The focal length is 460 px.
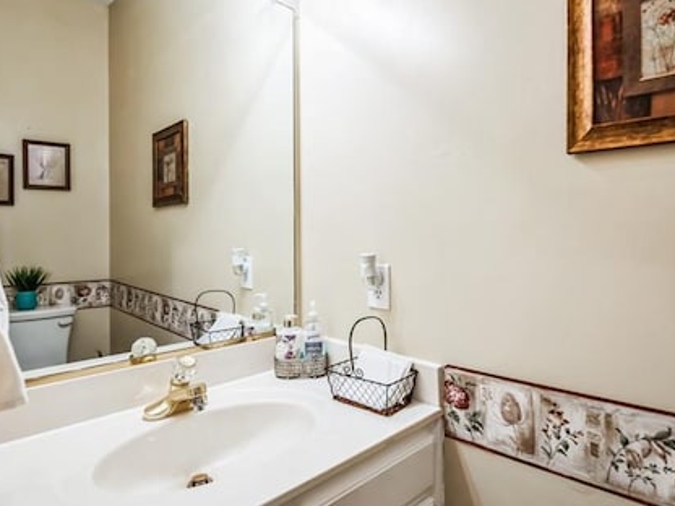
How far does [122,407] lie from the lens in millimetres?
1135

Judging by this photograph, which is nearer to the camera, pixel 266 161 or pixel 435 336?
pixel 435 336

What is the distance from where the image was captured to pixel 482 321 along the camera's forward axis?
1.08m

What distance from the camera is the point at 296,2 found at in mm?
1488

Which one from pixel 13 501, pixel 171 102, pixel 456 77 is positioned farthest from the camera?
pixel 171 102

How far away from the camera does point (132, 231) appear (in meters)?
1.22

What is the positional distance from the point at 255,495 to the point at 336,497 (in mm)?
175

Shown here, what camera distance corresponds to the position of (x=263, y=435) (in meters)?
1.21

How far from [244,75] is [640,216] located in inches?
46.5

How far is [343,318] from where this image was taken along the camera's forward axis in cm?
139

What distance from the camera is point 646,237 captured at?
0.83 meters

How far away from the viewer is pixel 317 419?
1.11m

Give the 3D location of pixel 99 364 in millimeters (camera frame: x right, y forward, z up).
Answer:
(-560, 1124, -260)

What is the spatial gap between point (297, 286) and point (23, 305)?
74 cm

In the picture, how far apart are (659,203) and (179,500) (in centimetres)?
98

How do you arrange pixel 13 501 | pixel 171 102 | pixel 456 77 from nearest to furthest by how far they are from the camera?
pixel 13 501, pixel 456 77, pixel 171 102

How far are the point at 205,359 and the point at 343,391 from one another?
0.39 metres

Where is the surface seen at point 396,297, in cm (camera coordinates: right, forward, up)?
(16, 124, -12)

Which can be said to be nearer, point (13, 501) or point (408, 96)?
point (13, 501)

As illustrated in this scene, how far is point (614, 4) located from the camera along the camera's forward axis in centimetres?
84

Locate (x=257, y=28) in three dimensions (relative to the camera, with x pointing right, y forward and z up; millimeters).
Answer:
(-254, 1440, 719)

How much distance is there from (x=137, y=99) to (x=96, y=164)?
0.69 feet

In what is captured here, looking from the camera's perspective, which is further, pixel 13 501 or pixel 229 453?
pixel 229 453
